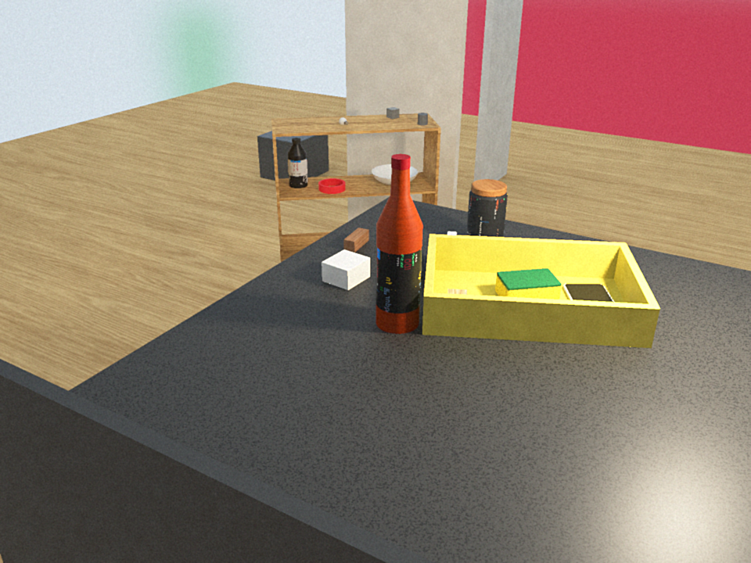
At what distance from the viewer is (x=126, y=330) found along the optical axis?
2826 millimetres

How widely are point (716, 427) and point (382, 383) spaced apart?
1.567 feet

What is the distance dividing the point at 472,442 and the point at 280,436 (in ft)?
0.86

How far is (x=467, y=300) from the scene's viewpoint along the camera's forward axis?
114.7 cm

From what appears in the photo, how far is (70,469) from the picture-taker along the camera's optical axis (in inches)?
30.93

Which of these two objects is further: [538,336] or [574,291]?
[574,291]

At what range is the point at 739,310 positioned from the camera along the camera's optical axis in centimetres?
126.4

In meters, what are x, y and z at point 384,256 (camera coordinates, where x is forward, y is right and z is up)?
(1.132, 0.015, 0.040)

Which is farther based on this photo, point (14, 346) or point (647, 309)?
point (14, 346)

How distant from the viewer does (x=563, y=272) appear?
4.508ft

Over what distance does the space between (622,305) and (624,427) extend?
9.19 inches

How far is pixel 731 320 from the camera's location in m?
1.23

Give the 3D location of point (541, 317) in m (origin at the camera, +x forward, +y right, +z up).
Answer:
(1.146, 0.275, -0.059)

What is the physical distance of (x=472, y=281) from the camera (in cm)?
135.8

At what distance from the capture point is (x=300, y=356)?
112.5cm

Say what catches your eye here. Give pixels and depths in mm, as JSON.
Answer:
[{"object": "sponge", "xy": [528, 284], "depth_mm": 1260}, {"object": "bottle", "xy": [399, 255], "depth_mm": 1120}]

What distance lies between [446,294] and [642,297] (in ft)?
1.09
